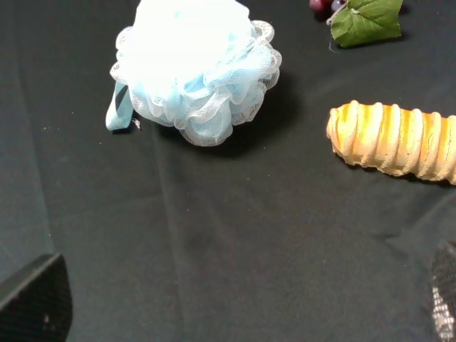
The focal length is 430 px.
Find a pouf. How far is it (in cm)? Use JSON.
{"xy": [196, 68], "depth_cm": 36.0}
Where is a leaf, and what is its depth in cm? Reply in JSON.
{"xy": [367, 20], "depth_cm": 46.4}
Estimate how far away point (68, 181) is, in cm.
41.6
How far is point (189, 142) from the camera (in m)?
0.433
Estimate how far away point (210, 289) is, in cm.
36.0
